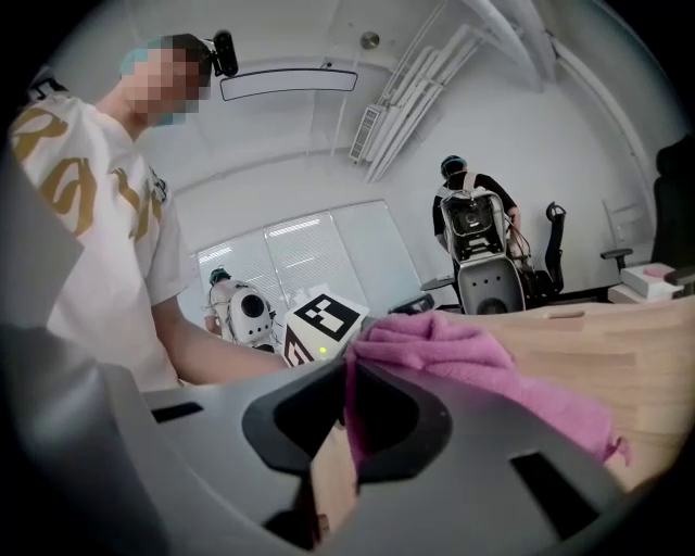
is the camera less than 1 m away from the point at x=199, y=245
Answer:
No.
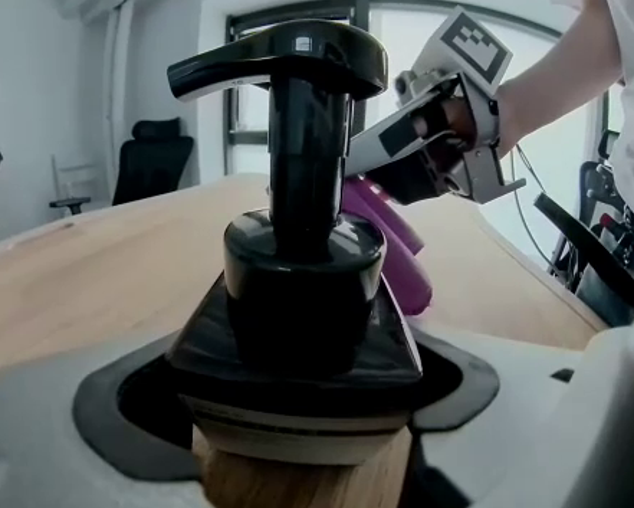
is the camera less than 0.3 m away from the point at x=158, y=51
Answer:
No.
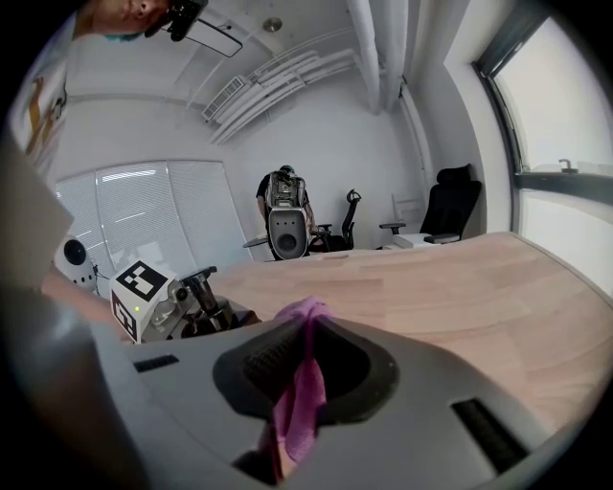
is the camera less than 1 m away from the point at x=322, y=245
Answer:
No.
